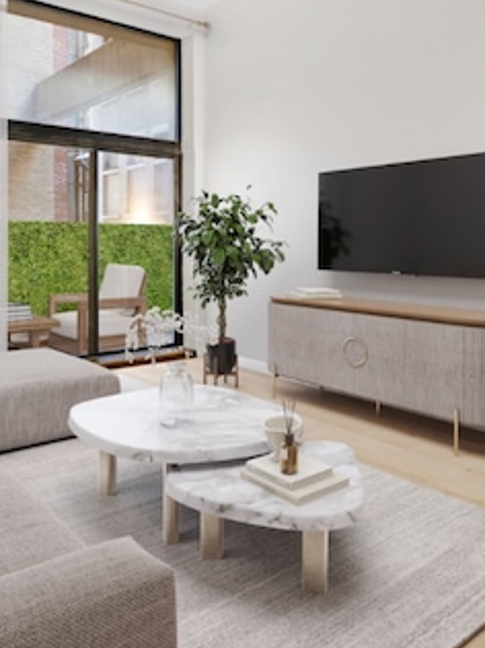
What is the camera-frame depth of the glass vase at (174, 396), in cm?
230.1
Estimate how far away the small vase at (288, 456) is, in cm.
180.5
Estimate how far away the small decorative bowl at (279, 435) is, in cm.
187.1
